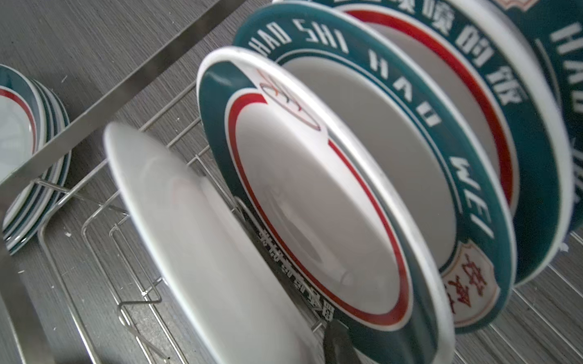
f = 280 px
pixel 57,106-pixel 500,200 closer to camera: Pixel 500,200.
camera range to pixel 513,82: 7.1cm.
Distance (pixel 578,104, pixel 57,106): 39.1cm.
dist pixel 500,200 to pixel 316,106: 5.7cm.
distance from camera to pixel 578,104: 7.8cm.
